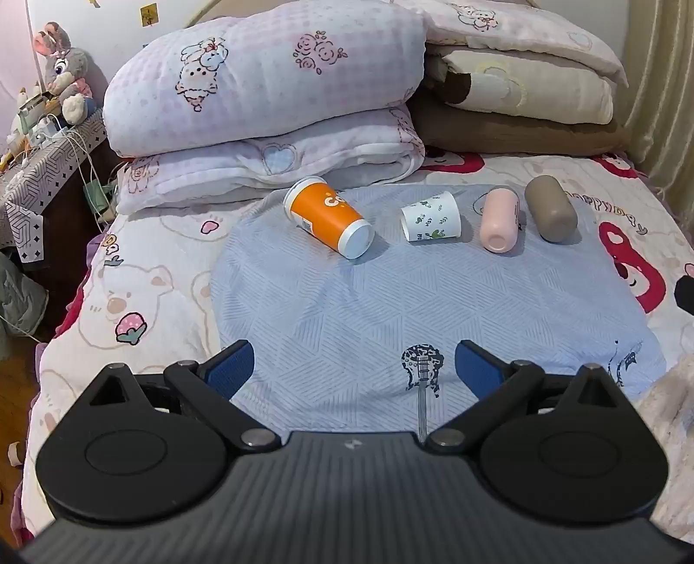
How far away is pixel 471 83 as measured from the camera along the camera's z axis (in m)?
0.56

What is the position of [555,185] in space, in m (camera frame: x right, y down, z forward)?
(0.357, -0.141, 0.471)

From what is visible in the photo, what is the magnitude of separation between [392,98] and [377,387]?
1.577ft

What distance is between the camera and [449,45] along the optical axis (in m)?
0.55

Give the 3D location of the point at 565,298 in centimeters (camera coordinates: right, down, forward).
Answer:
(31.5, 4.6, 39.8)

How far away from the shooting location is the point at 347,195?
58.4 centimetres

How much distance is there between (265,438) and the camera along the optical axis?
6.0 centimetres

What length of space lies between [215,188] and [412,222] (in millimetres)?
381

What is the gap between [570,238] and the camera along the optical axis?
0.48 m

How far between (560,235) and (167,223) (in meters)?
0.74

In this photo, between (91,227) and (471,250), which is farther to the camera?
(91,227)

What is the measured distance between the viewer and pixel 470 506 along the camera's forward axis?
0.04m

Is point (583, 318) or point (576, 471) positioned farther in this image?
point (583, 318)

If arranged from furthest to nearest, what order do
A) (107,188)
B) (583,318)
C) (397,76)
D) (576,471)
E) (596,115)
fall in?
(107,188), (596,115), (397,76), (583,318), (576,471)

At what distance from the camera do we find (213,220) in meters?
0.60

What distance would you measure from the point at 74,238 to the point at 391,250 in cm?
117.2

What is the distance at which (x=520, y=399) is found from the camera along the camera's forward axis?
0.07 meters

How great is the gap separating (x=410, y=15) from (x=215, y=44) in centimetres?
34.5

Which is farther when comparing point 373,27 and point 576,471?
point 373,27

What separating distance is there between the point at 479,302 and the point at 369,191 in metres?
0.29

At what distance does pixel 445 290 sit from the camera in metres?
0.43

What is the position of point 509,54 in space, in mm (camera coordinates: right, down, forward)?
(352, -470, 537)

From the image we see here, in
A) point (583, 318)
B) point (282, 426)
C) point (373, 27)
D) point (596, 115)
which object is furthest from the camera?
point (596, 115)
